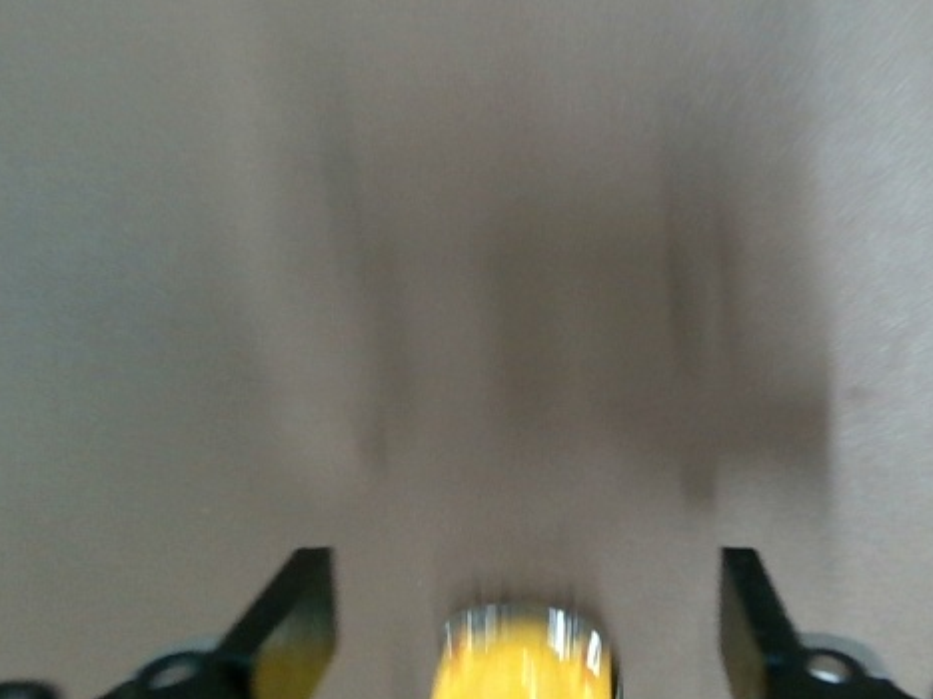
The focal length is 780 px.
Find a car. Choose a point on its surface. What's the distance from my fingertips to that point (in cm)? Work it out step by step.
Where the fingertips would meet: pixel (527, 573), depth ≈ 16.4 cm
Car: pixel (524, 688), depth ≈ 18.0 cm
Forward = object depth − fingertip depth = 18.0 − 16.4 = 1.6 cm
Right of the fingertips ≈ -0.2 cm
Down from the fingertips ≈ 3.3 cm
Straight-line distance = √(forward² + right² + down²) = √(1.6² + (-0.2)² + 3.3²) = 3.7 cm
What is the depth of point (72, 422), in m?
0.215
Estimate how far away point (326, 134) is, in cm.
18.9
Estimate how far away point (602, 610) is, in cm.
19.4
